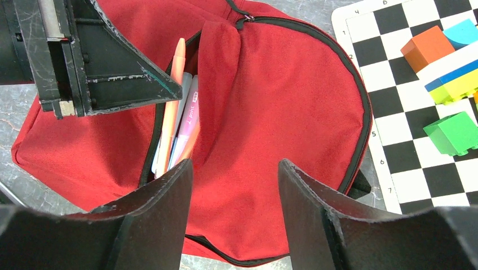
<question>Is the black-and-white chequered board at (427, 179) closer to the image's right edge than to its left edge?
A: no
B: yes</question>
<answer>B</answer>
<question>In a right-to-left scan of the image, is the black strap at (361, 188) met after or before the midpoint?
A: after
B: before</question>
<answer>B</answer>
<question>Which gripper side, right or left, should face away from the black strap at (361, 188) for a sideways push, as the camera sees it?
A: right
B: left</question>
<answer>B</answer>
